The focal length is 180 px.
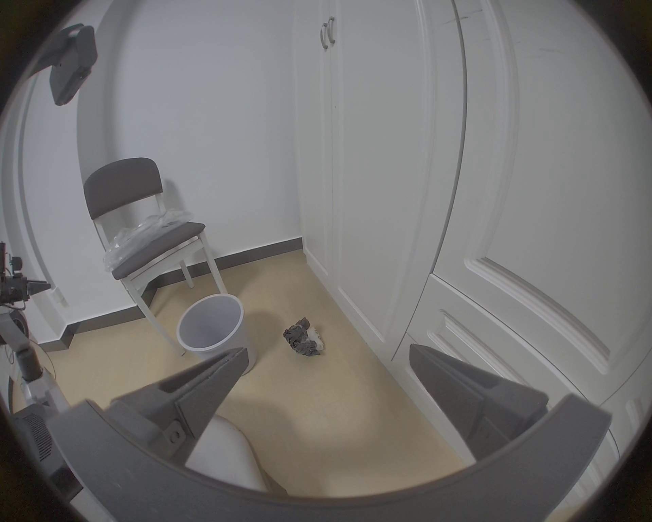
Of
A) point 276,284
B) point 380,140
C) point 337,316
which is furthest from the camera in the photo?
point 276,284

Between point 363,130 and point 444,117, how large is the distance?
0.204 meters

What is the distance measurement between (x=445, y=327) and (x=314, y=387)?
1.527 feet

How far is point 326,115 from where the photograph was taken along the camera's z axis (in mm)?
446

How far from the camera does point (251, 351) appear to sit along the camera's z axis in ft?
1.780

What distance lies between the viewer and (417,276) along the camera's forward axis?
1.088 feet

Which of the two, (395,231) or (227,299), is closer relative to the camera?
(395,231)

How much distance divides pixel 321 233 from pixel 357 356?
20.31 inches

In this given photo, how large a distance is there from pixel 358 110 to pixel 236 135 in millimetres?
782

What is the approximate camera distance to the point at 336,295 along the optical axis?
0.793 m

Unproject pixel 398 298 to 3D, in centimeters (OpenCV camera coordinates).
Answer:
(18.1, 9.0, 40.6)

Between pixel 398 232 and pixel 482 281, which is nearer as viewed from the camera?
pixel 482 281

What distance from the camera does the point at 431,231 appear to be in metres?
0.277

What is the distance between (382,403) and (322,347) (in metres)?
0.290

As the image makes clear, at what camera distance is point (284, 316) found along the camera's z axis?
78.7cm

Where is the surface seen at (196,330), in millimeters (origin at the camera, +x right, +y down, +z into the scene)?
(-452, 241, 510)

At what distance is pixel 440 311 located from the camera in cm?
29.3

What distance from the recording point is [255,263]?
117.5cm

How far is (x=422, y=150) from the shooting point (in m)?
0.239

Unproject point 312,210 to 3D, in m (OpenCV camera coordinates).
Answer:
(-0.054, -0.227, 0.766)

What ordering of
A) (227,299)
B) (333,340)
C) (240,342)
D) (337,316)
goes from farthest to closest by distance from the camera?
(337,316) > (333,340) > (227,299) > (240,342)

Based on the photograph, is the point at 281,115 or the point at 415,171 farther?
the point at 281,115

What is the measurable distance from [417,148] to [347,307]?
2.027 ft
